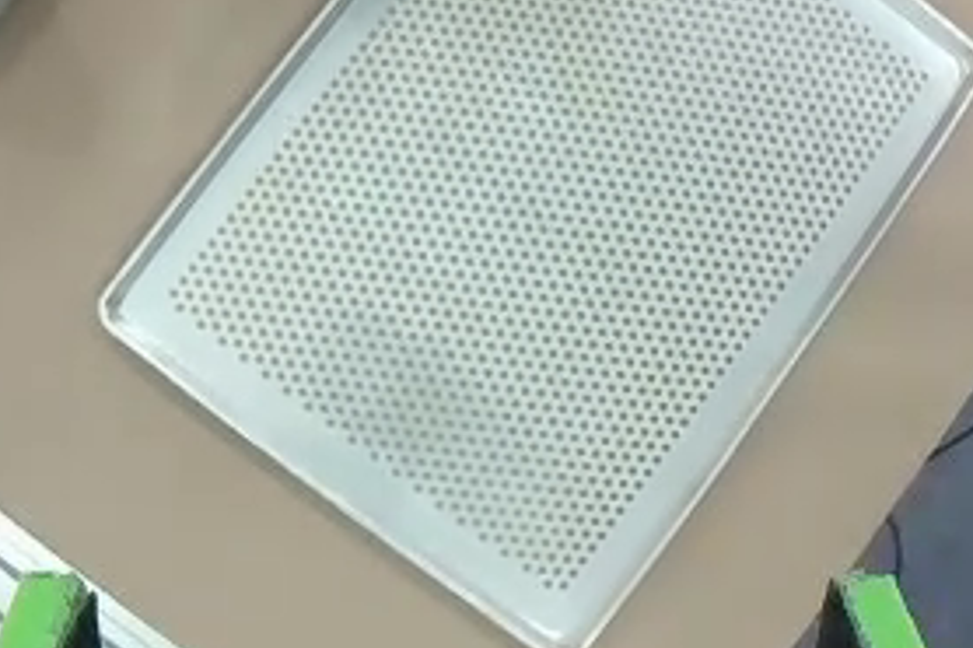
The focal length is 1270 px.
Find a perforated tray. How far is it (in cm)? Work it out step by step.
Pixel: (554, 183)
Edge pixels: (318, 16), (789, 369)
Span in pixels = sqrt((789 - 318)^2 + (369 - 16)^2) = 589 px
Physical span: about 30.8 cm
Distance from the camera = focal length * physical span / span in pixels = 1270 * 30.8 / 589 = 66.4 cm
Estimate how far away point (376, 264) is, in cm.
64.7
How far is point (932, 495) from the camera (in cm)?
153.9
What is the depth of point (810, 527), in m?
0.650
